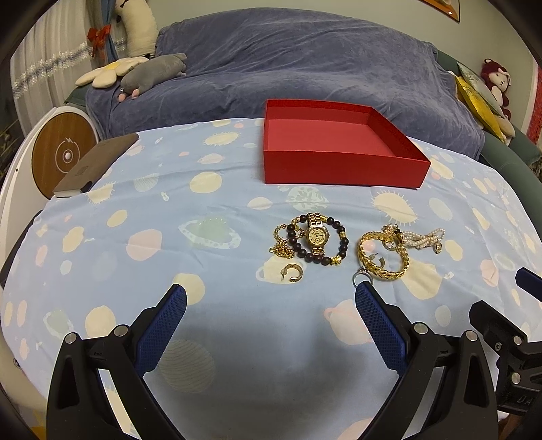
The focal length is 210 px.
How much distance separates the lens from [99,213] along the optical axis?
23.4 cm

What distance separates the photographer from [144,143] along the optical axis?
14.58 inches

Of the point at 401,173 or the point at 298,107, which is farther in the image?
the point at 298,107

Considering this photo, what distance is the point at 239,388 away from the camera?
118 mm

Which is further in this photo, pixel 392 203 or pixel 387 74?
pixel 387 74

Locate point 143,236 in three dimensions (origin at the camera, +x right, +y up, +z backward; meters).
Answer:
(-0.147, -0.010, -0.209)

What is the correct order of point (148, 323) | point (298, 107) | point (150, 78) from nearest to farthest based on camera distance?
point (148, 323) < point (298, 107) < point (150, 78)

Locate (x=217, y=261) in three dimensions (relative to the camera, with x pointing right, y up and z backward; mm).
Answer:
(-51, -32, -190)

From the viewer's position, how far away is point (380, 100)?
27.20 inches

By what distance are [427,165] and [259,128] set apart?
31.2 cm

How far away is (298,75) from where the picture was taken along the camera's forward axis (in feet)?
2.532

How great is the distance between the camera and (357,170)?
24.5 centimetres

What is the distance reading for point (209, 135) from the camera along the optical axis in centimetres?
36.6

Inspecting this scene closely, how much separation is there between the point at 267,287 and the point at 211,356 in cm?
7.5

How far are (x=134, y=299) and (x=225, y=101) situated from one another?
2.712 ft

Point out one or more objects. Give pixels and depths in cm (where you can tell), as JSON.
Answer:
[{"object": "pearl bracelet", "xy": [423, 237]}, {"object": "empty red box", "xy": [339, 169], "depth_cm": 24.5}, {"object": "silver ring", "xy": [361, 279]}, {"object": "thick gold chain bracelet", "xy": [383, 267]}, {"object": "blue-grey cover", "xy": [305, 61], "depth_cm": 86.9}, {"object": "gold watch", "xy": [316, 235], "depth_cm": 19.5}]

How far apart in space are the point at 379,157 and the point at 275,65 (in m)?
1.034

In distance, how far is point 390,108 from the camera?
0.693 meters
